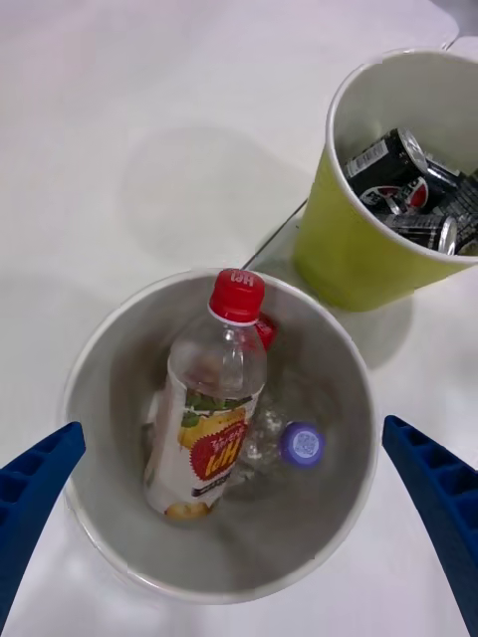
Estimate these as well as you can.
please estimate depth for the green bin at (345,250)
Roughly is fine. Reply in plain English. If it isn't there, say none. The depth is 378 millimetres.
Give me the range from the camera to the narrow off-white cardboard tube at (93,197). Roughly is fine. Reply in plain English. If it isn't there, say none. none
